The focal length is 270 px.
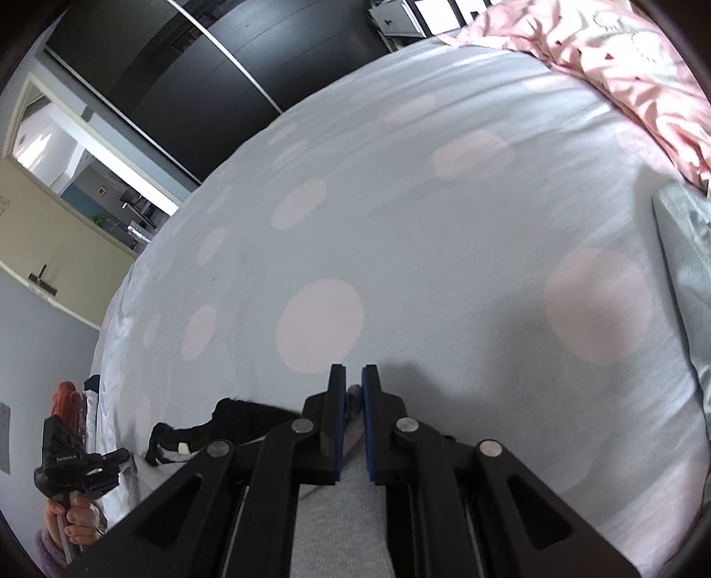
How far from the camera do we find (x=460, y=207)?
0.551 ft

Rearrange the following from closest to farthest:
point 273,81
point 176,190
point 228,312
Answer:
1. point 228,312
2. point 273,81
3. point 176,190

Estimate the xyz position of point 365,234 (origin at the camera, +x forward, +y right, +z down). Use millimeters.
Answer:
(201, 9, -49)

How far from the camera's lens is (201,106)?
40.50 inches

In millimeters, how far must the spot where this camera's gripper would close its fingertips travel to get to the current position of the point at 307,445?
59

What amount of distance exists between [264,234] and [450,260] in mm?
204

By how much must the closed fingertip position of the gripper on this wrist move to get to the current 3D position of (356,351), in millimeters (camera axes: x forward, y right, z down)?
(32, 1, -5)

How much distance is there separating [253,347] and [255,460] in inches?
6.02

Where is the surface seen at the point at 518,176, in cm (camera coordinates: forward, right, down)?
(15.3, 11.8, -8.8)

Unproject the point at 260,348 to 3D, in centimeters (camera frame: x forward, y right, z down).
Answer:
(20.5, -7.4, 3.9)

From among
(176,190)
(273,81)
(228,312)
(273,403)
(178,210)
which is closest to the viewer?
(273,403)

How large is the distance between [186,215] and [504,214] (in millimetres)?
649

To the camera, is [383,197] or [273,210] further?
[273,210]

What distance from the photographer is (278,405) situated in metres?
0.172

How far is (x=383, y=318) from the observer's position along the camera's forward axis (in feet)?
0.533

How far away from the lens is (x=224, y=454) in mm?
61

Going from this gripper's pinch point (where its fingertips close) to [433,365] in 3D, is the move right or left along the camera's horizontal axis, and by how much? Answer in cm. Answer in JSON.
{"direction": "right", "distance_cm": 4.1}

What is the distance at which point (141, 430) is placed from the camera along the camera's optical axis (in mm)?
266

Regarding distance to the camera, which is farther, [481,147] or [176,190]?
[176,190]

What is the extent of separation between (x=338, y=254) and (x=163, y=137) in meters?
1.698

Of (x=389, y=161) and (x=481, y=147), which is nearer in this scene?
(x=481, y=147)

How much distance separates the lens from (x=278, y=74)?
99.1cm

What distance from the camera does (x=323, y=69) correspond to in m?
1.009

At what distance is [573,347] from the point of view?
100 mm

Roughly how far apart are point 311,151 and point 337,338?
27.1cm

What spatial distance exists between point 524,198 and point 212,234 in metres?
0.404

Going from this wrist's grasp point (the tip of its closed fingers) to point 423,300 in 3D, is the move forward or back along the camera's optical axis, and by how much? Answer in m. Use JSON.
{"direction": "forward", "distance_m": 0.025}
